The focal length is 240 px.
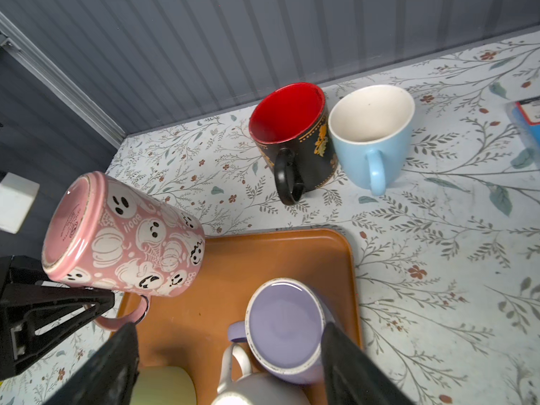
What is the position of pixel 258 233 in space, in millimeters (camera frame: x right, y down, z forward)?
(-20, 44, 366)

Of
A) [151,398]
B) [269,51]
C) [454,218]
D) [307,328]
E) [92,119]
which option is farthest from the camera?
[92,119]

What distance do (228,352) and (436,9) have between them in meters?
0.539

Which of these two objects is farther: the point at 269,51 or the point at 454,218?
the point at 269,51

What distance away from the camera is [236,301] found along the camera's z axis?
334mm

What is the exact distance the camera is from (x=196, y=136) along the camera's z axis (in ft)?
1.898

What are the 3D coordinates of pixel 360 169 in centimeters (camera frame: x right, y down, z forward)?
(10.2, -3.7, 30.1)

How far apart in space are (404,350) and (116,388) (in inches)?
10.63

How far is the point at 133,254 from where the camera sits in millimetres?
169

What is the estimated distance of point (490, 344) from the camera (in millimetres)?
246

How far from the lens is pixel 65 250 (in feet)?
0.483

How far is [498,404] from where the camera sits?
0.748 ft

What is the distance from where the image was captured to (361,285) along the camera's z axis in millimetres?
300

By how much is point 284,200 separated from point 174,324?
244 millimetres

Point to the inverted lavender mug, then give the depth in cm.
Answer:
(284, 323), 22.1 cm

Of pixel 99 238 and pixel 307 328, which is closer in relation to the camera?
pixel 99 238

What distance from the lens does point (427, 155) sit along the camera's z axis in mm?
352

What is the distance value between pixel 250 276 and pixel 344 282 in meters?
0.124

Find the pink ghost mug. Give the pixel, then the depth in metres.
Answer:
(125, 238), 0.162 metres
